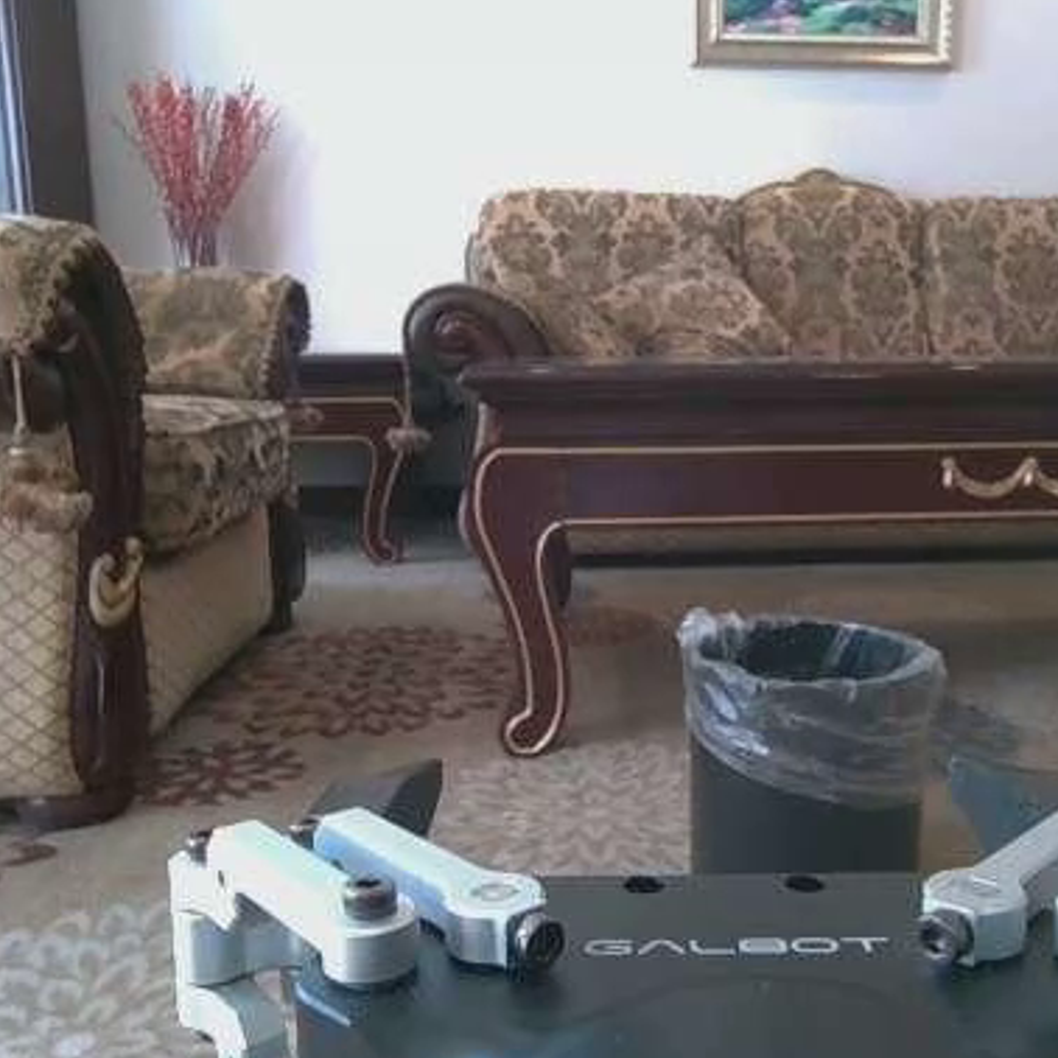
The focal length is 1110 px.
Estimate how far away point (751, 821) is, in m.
0.958
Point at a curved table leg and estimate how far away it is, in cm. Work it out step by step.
Position in the image: (510, 513)
Opposite edges: (503, 464), (552, 745)
Span in pixels = √((552 - 503)² + (745 - 464)²) = 285 px
True span ≈ 37.9 cm
Depth = focal length · true span / span in pixels = 1110 · 37.9 / 285 = 147.6 cm
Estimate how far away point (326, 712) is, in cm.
162.6
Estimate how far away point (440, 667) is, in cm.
184.5
